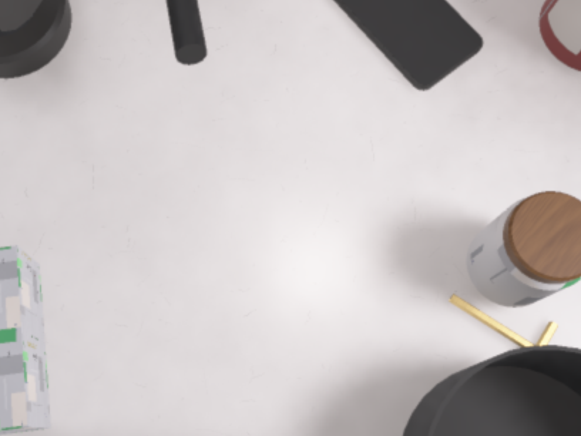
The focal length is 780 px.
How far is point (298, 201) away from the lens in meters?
0.640

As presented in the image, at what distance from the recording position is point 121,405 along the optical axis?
587mm

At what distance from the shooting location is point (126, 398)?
1.932 ft

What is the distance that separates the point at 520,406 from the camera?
0.603 m

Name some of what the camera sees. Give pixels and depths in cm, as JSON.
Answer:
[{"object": "phone", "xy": [396, 9], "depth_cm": 68.4}, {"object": "jar", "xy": [534, 250], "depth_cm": 53.8}]

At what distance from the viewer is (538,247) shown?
0.539 meters

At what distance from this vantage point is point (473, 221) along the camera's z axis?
64.5 cm

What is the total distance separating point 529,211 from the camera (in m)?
0.546

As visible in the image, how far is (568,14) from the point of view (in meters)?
0.638
